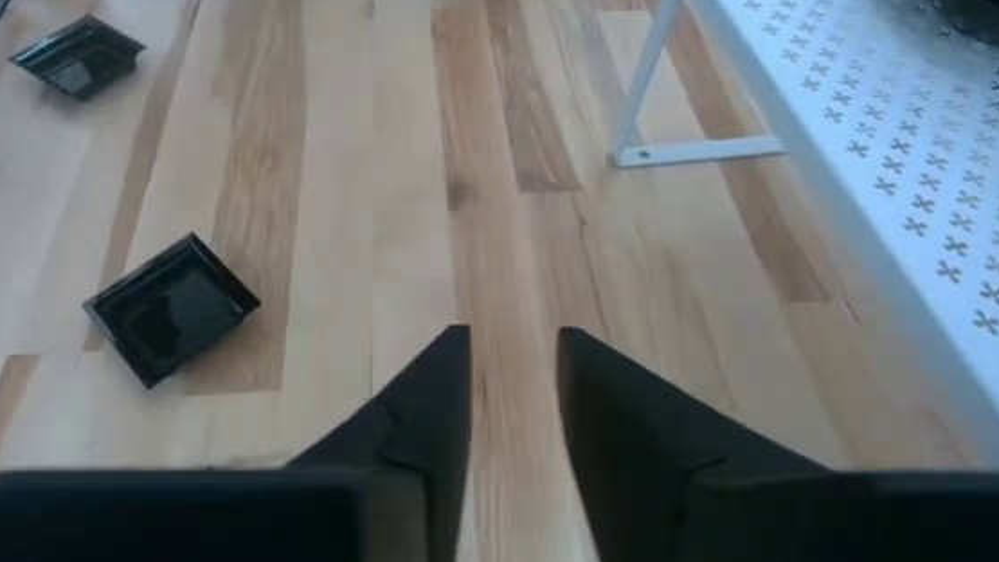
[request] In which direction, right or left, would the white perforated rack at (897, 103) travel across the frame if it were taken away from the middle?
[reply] Right.
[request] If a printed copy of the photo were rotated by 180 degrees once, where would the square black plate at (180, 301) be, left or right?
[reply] Right.
